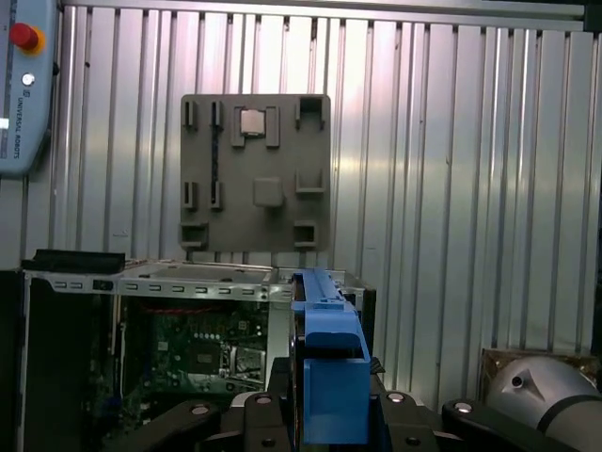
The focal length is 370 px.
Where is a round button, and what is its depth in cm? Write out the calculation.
Location: (23, 37)
Endpoints: (18, 47), (29, 25)
Size in pixels = sqrt((29 - 18)**2 + (47 - 25)**2) = 25 px
Real size ~ 3.1 cm
Distance from the camera = focal length * real size / size in pixels = 370 * 3.1 / 25 = 45.9 cm
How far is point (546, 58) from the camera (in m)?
0.528
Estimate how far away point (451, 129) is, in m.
0.528
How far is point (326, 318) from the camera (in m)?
0.125
